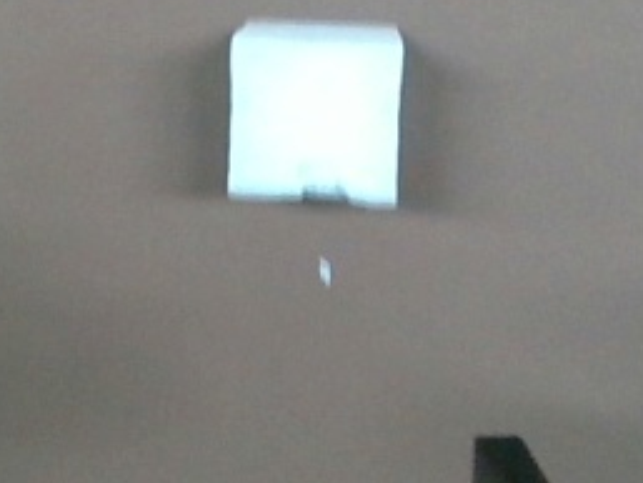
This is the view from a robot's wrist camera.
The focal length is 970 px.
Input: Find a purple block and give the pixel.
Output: Not in this picture.
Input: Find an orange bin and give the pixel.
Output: No orange bin in this image.
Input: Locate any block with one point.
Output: column 313, row 111
